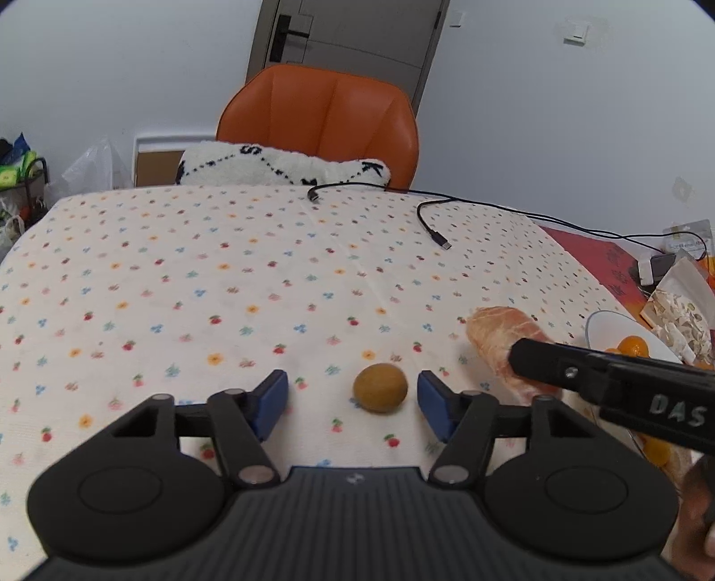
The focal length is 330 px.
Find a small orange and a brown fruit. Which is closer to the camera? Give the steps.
Small orange: pixel (634, 346), depth ≈ 21.4 cm
Brown fruit: pixel (380, 384), depth ≈ 15.9 cm
Compare the depths: 15.9 < 21.4
Closer: brown fruit
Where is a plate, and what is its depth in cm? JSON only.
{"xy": [607, 327], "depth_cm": 23.9}
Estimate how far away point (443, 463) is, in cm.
6.5
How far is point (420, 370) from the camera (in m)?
0.20
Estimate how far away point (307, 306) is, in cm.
22.0
